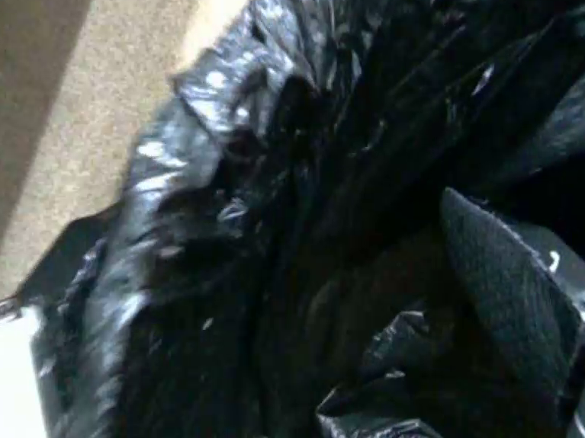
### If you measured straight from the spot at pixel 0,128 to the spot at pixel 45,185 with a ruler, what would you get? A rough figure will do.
79 mm.

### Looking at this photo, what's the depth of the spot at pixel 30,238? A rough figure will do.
386 mm.

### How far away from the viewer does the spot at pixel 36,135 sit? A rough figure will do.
405 mm.

